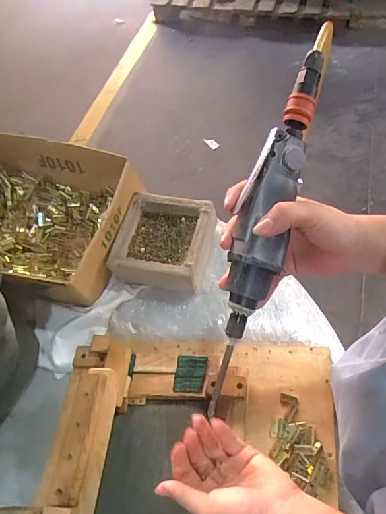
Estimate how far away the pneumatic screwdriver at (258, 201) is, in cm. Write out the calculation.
Edges: (330, 22), (208, 415)
True size parallel to the image plane ≈ 39.6 cm
Apparent size = √((330 - 208)² + (415 - 22)²) = 412 px
Focal length ≈ 390 px
Depth = focal length × true size / apparent size = 390 × 39.6 / 412 = 37.5 cm
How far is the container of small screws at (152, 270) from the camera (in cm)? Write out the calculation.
Edges: (117, 234), (212, 249)
True size parallel to the image plane ≈ 18.8 cm
Apparent size = √((212 - 117)² + (249 - 234)²) = 96 px
Depth = focal length × true size / apparent size = 390 × 18.8 / 96 = 76.4 cm
